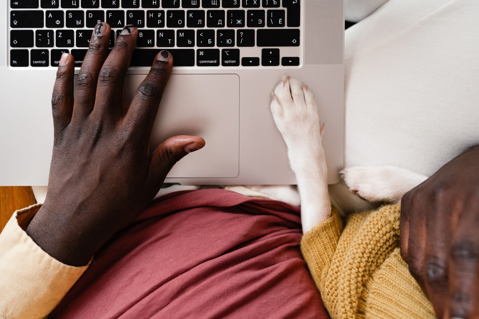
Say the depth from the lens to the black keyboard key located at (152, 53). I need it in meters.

The black keyboard key located at (152, 53) sits about 0.347 m away.

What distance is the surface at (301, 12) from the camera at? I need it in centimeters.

About 34.7 cm from the camera.

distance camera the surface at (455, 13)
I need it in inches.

The surface at (455, 13) sits about 13.2 in away.

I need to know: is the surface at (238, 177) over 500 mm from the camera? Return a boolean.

False

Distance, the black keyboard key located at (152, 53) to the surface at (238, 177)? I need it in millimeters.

approx 144 mm

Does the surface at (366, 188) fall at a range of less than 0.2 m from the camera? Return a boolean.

False

